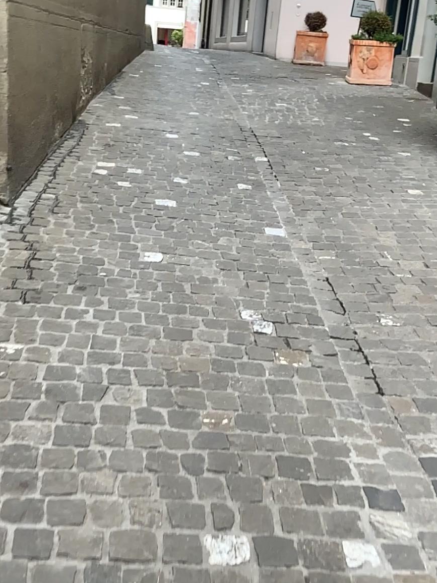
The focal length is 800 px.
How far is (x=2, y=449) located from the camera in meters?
2.15

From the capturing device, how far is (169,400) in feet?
8.22

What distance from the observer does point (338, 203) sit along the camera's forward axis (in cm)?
472

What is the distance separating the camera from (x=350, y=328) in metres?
3.16

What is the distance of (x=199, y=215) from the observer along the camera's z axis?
14.0 ft

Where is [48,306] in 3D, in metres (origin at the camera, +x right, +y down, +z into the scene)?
(-0.64, 0.05, 3.01)

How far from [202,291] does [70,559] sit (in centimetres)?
165

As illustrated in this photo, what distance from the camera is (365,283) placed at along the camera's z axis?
3604mm

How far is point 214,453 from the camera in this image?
2275 millimetres

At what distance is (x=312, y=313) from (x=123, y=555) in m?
1.61

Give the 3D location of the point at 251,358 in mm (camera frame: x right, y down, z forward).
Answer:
(118, 237, 2834)

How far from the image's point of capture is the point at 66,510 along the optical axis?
196 centimetres

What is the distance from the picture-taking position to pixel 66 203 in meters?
4.24

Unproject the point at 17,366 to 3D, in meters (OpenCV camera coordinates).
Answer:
(-0.64, 0.24, 2.57)

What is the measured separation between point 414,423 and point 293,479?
544 mm
